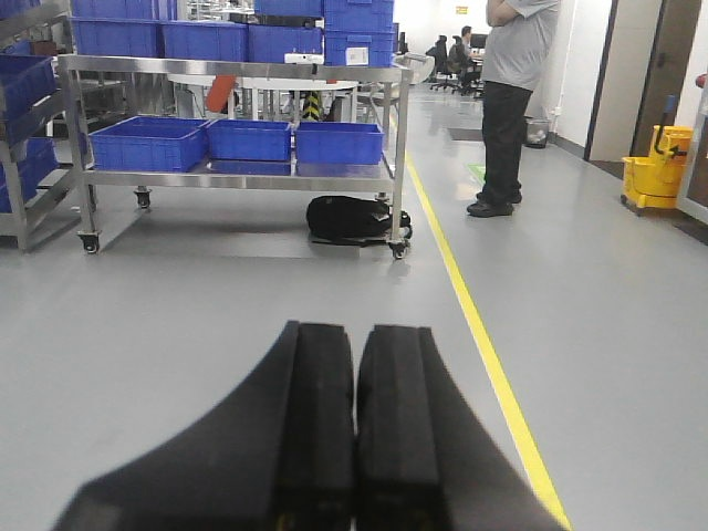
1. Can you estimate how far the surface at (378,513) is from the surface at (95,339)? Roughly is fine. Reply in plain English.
Straight line: 6 ft.
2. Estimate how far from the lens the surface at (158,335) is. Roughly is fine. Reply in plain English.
Close to 6 ft.
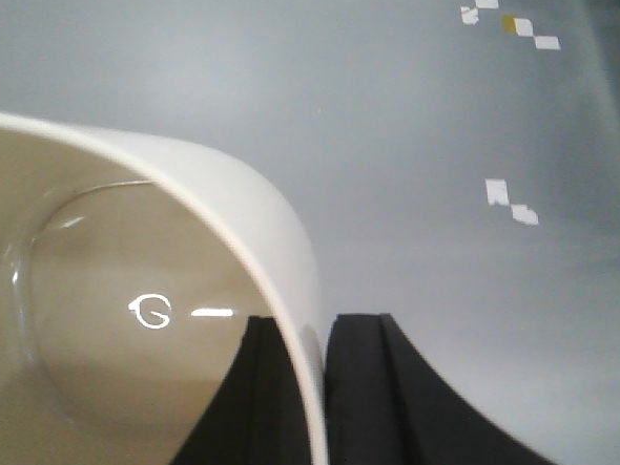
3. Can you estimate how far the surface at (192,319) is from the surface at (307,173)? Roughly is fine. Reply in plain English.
Straight line: 3 ft.
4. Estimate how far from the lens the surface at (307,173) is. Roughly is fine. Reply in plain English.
Close to 4 ft.
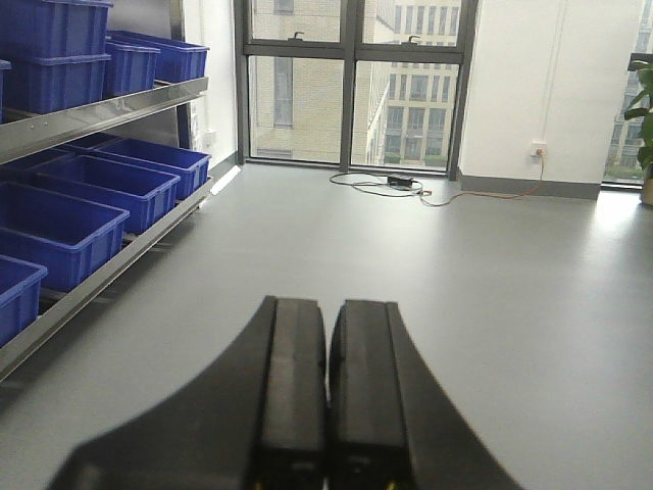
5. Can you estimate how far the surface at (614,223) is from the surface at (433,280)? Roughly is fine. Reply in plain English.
Straight line: 4 ft.
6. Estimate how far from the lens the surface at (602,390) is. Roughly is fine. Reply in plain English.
Close to 5 ft.
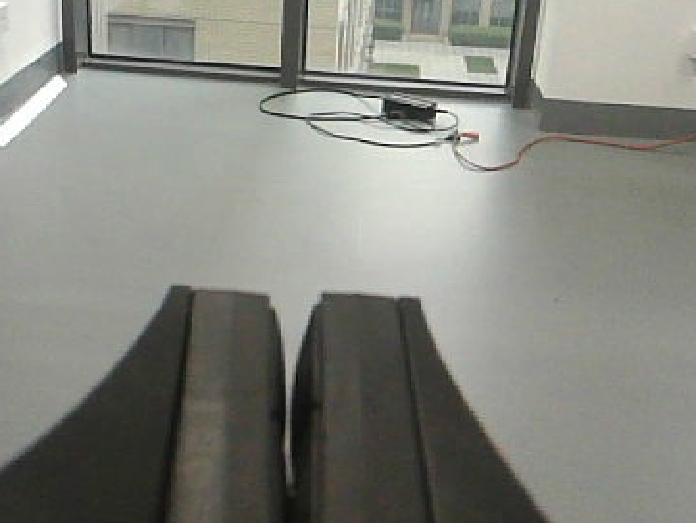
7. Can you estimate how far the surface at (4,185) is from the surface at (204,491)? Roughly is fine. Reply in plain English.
Straight line: 8 ft.
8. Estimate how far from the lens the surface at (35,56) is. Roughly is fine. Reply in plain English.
Close to 10 ft.
